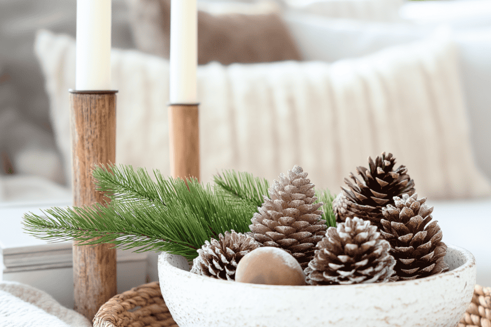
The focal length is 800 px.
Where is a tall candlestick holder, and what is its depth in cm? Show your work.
Position in the image: (85, 193)
Edges: (92, 92), (92, 320)
Size in the image = 320 - 92 = 228 px
Actual size: about 18.9 cm
Depth = focal length * actual size / size in the image = 800 * 18.9 / 228 = 66.3 cm
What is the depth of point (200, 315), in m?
0.551
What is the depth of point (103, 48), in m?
0.655
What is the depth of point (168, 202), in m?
0.642
